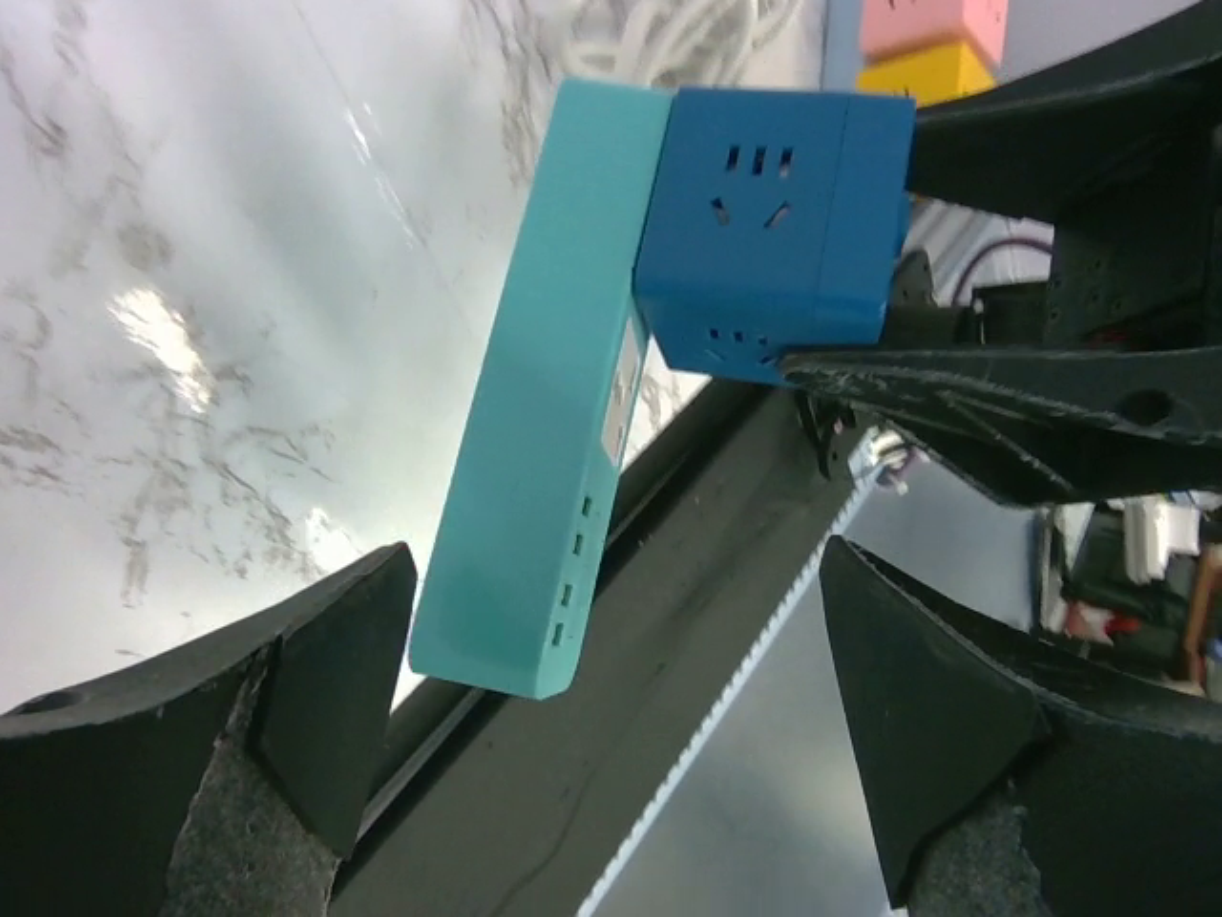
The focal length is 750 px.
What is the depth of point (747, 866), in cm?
45.0
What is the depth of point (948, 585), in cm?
66.4
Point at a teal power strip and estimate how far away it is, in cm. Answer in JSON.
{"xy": [506, 597], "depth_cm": 16.6}
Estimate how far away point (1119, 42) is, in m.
0.173
